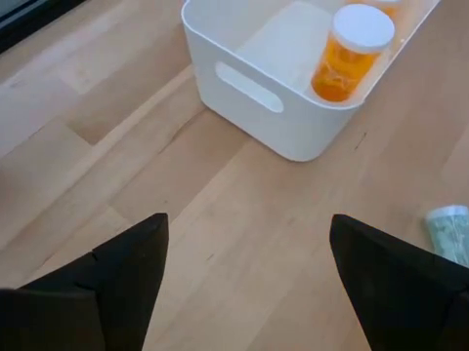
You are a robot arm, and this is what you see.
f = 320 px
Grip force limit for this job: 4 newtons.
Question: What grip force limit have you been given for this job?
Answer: The grip force limit is 4 newtons.

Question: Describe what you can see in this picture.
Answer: Two dark gripper fingers are over a light wooden surface, with a white bin holding orange bottles with white caps at the top and a pale green object at the right edge.

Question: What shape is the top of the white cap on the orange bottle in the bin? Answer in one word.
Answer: Round

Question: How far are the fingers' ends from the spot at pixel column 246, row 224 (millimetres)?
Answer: 125

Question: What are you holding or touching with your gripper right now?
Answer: Nothing, the gripper looks empty.

